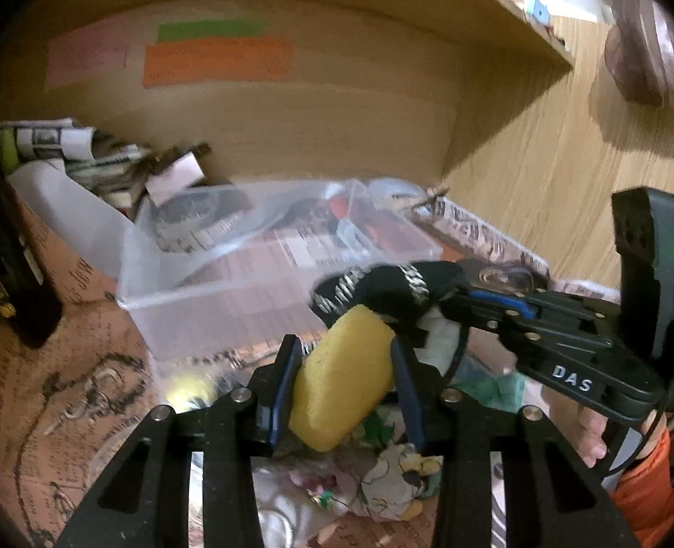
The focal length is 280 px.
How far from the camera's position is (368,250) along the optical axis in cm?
33.6

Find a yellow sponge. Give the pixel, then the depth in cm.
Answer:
[343,383], 9.4 cm

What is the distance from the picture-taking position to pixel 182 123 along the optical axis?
0.968ft

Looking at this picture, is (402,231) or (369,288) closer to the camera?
(369,288)

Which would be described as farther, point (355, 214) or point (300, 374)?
point (355, 214)

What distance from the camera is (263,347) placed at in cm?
21.2

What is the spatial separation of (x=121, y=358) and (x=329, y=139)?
391 millimetres

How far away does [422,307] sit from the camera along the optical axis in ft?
0.485

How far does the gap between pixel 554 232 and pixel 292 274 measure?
360 mm

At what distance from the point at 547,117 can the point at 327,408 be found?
1.443 ft

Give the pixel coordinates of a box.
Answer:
[233,304]

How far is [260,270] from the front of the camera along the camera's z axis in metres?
0.290

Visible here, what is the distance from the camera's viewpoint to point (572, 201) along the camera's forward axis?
26.5 centimetres

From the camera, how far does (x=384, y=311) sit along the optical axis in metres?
0.150

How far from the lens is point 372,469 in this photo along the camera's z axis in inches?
4.61

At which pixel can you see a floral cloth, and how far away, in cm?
[393,478], 11.0 cm

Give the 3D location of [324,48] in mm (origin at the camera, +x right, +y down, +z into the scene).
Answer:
(-20, -314, 295)

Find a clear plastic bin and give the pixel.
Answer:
(265,269)

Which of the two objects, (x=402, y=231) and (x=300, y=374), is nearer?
(x=300, y=374)

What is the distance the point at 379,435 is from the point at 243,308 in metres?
0.118

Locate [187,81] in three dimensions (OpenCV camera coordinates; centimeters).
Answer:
(-19.8, -24.9, 26.1)
